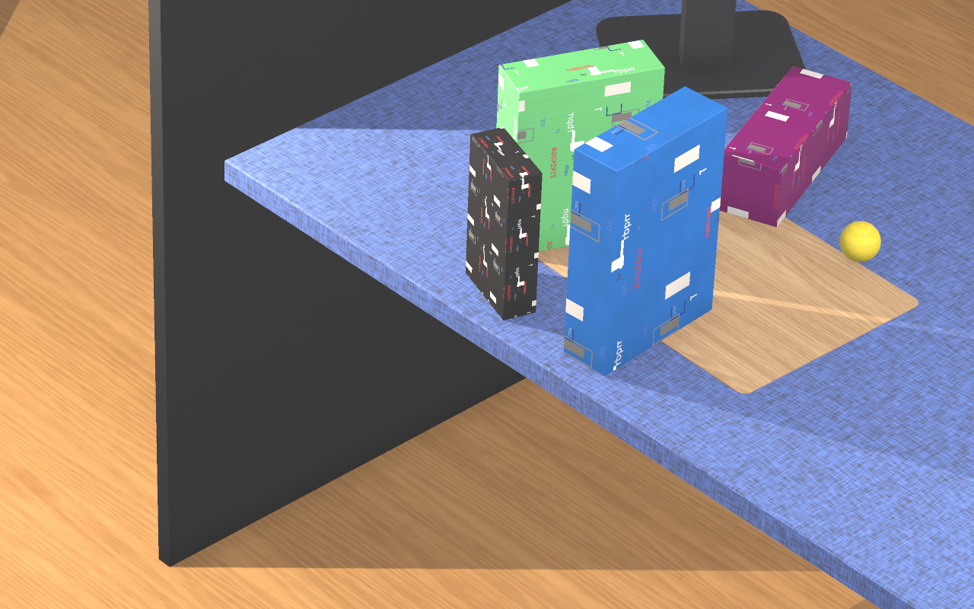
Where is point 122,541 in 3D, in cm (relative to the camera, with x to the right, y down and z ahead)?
(-42.8, 27.9, 477.7)

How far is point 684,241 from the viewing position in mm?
4045

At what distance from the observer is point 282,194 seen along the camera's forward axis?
168.90 inches

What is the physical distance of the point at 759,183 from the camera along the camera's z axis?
424.7 centimetres

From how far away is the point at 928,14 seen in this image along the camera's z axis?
229.27 inches

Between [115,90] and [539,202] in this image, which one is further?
[115,90]

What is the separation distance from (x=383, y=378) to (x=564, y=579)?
338 millimetres

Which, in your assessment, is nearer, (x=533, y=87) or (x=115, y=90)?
(x=533, y=87)

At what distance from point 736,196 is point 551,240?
0.209 m

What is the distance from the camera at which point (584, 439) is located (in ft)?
16.303

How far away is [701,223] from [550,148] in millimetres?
191

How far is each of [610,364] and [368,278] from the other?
2.534 ft

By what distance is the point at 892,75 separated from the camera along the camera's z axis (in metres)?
5.683

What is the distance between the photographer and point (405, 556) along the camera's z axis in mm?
4771

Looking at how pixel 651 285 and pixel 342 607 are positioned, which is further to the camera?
pixel 342 607

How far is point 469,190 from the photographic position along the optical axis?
411.9cm

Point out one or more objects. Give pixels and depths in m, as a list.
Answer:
- monitor [712, 47]: 4.496 m

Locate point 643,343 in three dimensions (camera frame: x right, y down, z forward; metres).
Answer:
(0.157, 0.039, 4.068)
